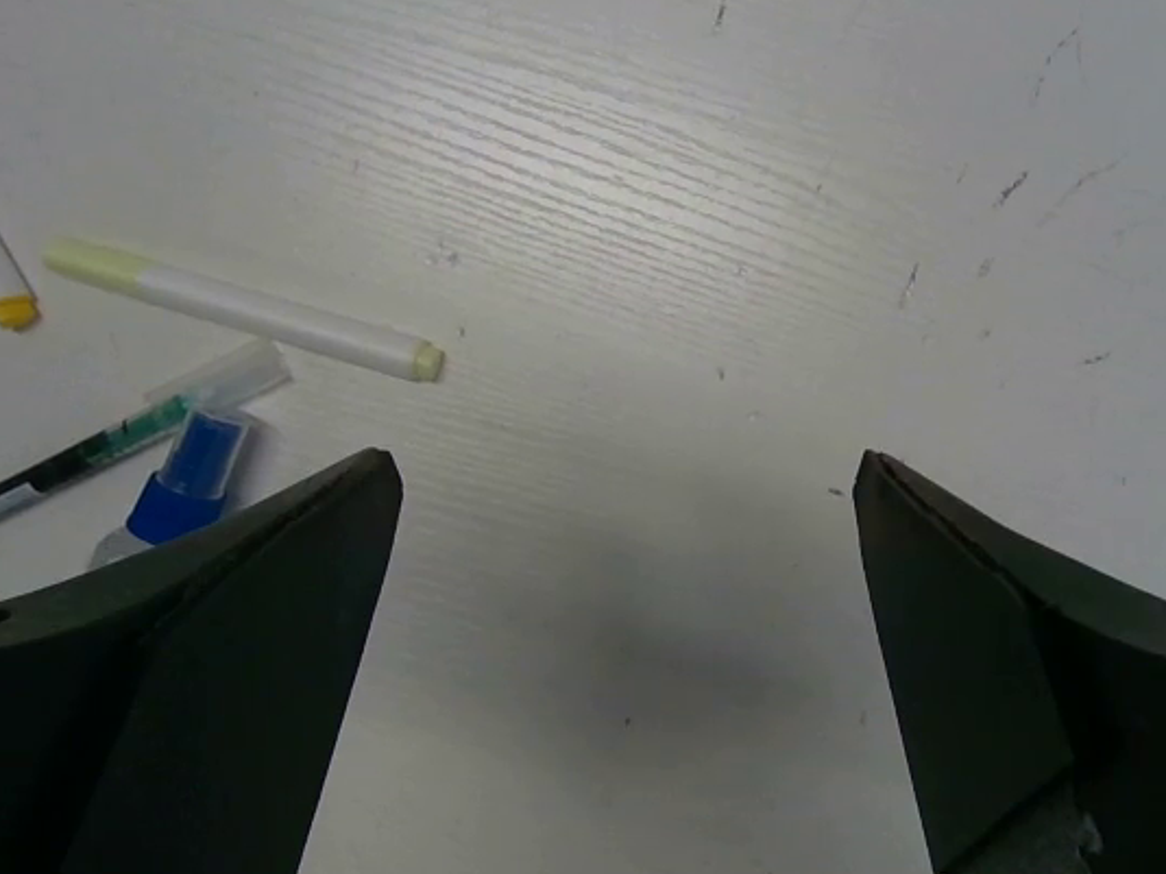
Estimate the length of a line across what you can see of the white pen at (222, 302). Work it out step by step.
True span ≈ 12.7 cm
Endpoints: (47, 251), (440, 367)
Span in pixels = √((440 - 47)² + (367 - 251)²) = 410 px
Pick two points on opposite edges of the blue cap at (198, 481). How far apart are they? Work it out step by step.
True span ≈ 1.8 cm
Endpoints: (166, 464), (226, 496)
Span in pixels = √((226 - 166)² + (496 - 464)²) = 68 px
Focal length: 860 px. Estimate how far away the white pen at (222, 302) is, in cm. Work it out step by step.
Distance from the camera = focal length · true span / span in pixels = 860 · 12.7 / 410 = 26.6 cm
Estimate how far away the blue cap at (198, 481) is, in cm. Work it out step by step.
Distance from the camera = focal length · true span / span in pixels = 860 · 1.8 / 68 = 22.8 cm
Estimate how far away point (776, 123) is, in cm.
26.2
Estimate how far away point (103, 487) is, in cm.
26.4
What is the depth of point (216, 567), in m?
0.092
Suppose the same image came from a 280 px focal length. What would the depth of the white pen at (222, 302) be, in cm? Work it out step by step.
Distance from the camera = focal length · true span / span in pixels = 280 · 12.7 / 410 = 8.7 cm
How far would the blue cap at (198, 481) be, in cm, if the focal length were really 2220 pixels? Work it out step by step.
Distance from the camera = focal length · true span / span in pixels = 2220 · 1.8 / 68 = 58.8 cm
